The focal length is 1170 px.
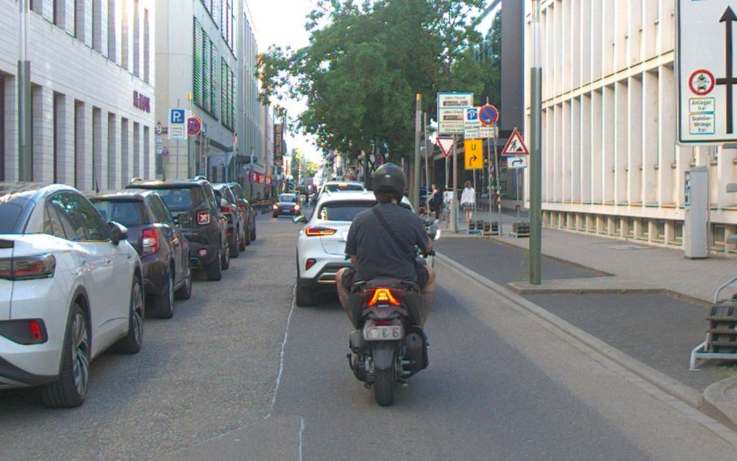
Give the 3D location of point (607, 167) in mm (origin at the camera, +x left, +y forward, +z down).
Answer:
(-6390, 31076, -1592)

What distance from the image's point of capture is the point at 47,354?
7.95 metres

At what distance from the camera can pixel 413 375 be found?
28.0 ft

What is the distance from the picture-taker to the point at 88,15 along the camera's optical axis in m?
31.4

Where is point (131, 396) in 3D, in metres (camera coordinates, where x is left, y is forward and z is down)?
(1.79, 8.95, 1.20)

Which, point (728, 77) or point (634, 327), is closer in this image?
point (728, 77)

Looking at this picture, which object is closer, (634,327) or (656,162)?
(634,327)

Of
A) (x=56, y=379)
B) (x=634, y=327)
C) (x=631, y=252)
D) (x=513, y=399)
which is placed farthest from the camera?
(x=631, y=252)

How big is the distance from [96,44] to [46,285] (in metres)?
26.7

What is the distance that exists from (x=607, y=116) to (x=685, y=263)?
35.7 ft

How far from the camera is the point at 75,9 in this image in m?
29.6

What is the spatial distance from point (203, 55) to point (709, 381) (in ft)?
185

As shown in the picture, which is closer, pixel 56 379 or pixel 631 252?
pixel 56 379

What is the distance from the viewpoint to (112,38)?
118 feet

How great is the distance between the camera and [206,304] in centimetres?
1590

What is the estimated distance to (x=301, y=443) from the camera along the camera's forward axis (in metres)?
7.27

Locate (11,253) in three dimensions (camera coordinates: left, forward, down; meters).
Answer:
(2.38, 7.86, 0.14)

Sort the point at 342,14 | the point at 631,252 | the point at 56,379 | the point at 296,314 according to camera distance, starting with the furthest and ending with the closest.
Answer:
the point at 342,14, the point at 631,252, the point at 296,314, the point at 56,379

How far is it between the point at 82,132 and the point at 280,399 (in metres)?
23.7

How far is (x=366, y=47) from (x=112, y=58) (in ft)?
67.9

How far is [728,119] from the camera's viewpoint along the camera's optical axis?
11.0m

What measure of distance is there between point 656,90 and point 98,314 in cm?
2028

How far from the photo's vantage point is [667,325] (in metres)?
13.1
